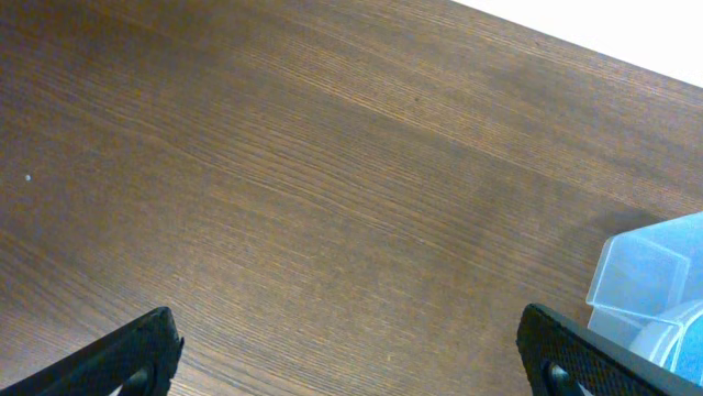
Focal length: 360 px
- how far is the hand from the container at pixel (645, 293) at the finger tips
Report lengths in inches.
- 13.1 inches
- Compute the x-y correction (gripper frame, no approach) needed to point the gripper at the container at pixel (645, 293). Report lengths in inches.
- 10.0 inches right / 5.3 inches down
